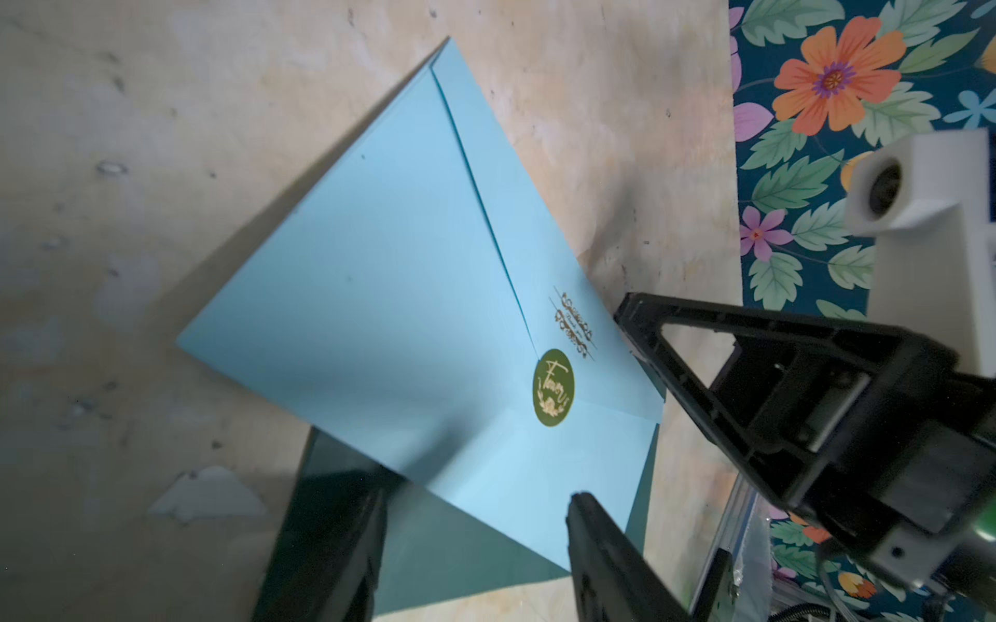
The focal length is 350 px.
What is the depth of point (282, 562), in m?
0.082
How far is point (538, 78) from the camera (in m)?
0.143
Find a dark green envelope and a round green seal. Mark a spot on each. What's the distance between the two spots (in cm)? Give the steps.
Dark green envelope: at (447, 543), depth ≈ 11.2 cm
Round green seal: at (553, 389), depth ≈ 14.8 cm
Offset in the image plane ≈ 5.7 cm
Depth offset = 14.8 − 11.2 = 3.6 cm
Straight-line distance = √(offset in the image plane² + depth offset²) = √(5.7² + 3.6²) = 6.7 cm
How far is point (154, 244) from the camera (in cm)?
6.7
